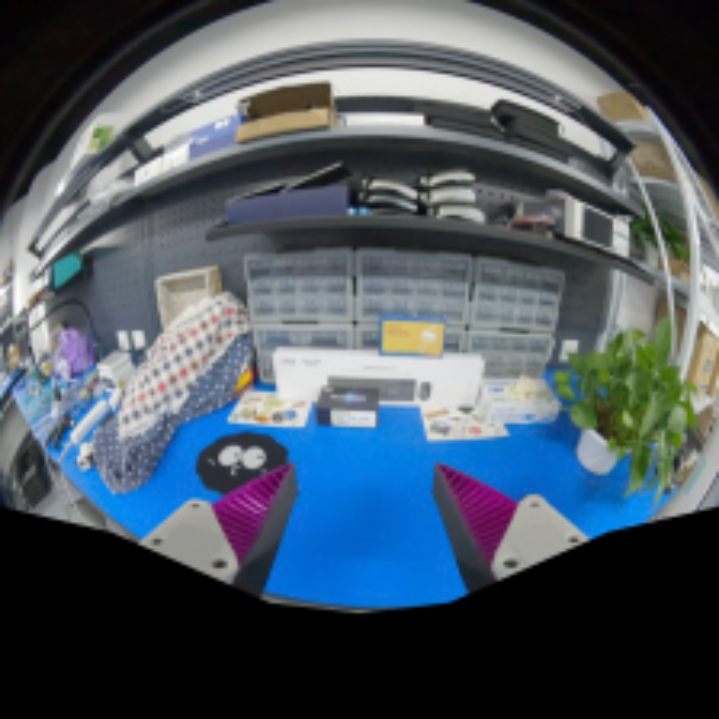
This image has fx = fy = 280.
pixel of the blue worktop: 354,483
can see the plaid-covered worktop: N
